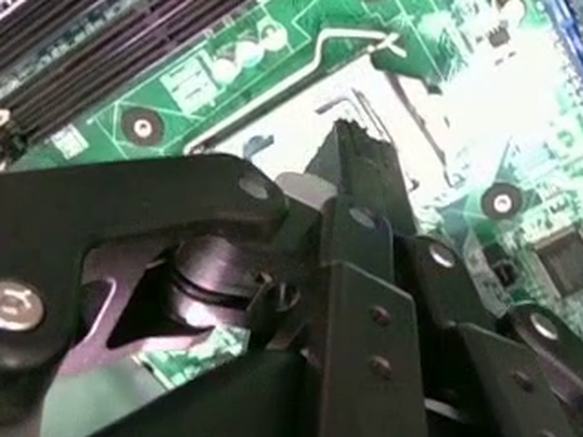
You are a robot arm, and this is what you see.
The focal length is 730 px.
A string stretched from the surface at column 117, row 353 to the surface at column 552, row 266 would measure 6 inches.
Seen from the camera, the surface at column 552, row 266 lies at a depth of 9 inches.
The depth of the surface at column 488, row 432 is 3 inches.
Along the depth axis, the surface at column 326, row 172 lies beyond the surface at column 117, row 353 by 2 inches.
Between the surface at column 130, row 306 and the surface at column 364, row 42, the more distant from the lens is the surface at column 364, row 42.
